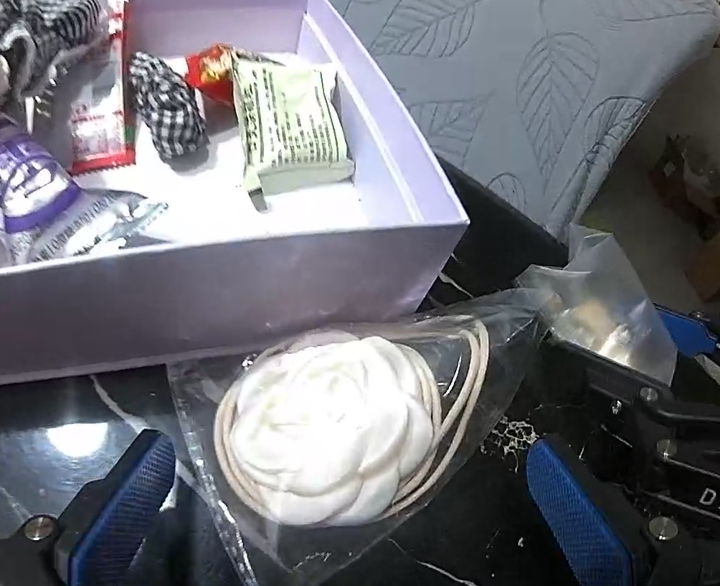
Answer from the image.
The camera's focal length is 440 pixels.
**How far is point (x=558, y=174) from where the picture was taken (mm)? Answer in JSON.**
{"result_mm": 415}

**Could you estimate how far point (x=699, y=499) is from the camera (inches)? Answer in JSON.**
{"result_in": 3.5}

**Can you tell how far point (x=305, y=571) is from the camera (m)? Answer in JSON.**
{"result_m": 0.114}

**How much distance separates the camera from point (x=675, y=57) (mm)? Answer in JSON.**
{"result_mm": 303}

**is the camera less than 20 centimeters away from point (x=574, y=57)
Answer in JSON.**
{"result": false}

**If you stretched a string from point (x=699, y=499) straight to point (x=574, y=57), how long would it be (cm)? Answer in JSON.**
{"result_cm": 41.9}

